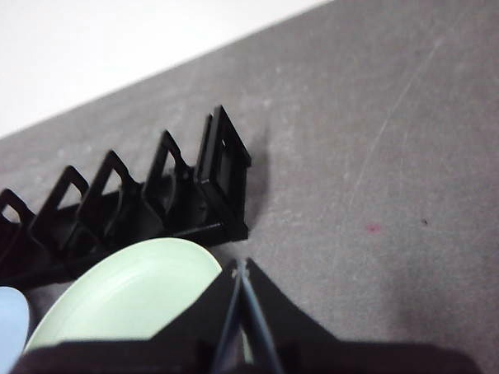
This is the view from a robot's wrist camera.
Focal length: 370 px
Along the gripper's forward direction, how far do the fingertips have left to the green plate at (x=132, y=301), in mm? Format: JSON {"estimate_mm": 190}
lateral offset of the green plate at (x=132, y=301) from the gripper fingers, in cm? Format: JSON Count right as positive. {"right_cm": -10.4}
